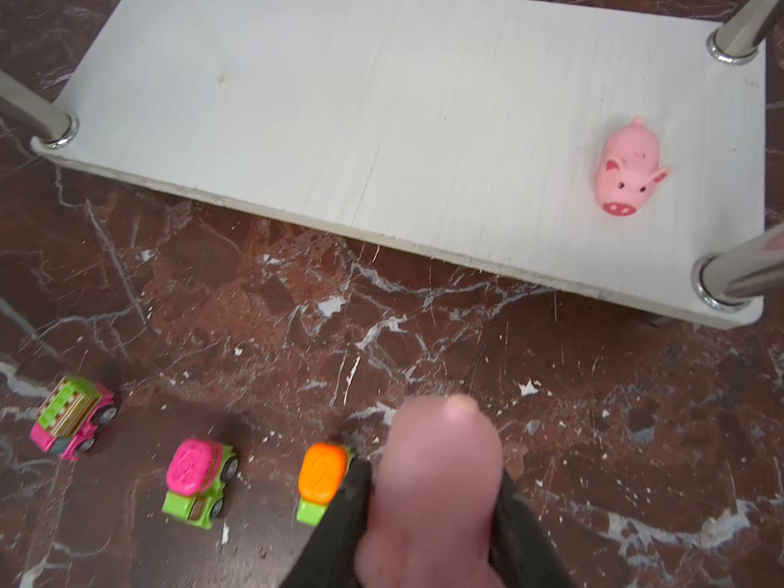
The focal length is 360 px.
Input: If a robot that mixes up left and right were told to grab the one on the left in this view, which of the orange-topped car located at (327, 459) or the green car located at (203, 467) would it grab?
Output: the orange-topped car
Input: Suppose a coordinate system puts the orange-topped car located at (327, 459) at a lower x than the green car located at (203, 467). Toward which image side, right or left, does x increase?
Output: left
